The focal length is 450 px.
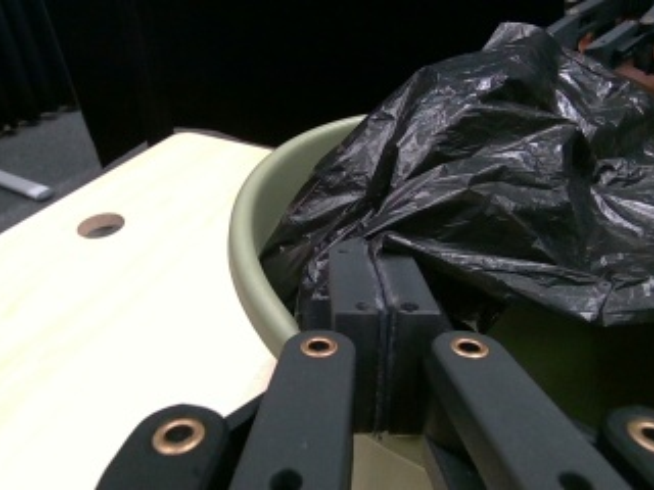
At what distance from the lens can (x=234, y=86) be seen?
1527mm

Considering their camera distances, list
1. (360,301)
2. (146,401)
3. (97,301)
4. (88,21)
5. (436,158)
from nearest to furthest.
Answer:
(360,301)
(436,158)
(146,401)
(97,301)
(88,21)

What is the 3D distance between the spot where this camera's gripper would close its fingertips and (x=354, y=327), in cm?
3.4

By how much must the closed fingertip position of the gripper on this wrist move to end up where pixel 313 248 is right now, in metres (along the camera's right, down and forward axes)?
(-0.014, -0.007, 0.026)

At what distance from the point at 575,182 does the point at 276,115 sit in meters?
1.466

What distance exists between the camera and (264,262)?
0.509ft

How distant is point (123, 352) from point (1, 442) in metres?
0.095

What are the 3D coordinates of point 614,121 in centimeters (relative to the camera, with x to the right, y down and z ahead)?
(10.3, -4.4, 15.8)

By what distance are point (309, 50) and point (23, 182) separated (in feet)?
4.153

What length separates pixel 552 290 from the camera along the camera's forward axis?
0.331ft

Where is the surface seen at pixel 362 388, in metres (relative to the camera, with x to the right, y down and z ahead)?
(0.007, 0.027, 0.082)

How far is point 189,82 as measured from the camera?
159.1cm

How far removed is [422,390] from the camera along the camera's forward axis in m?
0.080

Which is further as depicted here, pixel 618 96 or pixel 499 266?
pixel 618 96

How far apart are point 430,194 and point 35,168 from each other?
2217 mm

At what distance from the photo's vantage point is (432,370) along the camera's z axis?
7.1 centimetres

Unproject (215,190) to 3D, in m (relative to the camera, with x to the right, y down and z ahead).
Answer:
(-0.140, -0.068, 0.559)

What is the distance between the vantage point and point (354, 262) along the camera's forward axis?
0.100 m

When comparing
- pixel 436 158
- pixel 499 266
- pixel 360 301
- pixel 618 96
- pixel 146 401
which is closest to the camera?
pixel 360 301

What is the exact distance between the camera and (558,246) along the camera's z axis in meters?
0.112

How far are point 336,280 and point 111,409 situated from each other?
0.978 ft

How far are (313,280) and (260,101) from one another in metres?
1.492

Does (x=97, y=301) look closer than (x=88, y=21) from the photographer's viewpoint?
Yes

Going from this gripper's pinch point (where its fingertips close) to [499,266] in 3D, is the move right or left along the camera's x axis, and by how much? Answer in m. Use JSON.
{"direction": "right", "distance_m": 0.033}

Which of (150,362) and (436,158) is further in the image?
(150,362)

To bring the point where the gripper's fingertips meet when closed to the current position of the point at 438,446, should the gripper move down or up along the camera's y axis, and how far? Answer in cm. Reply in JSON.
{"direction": "down", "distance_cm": 2.6}

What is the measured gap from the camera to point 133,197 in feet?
1.783
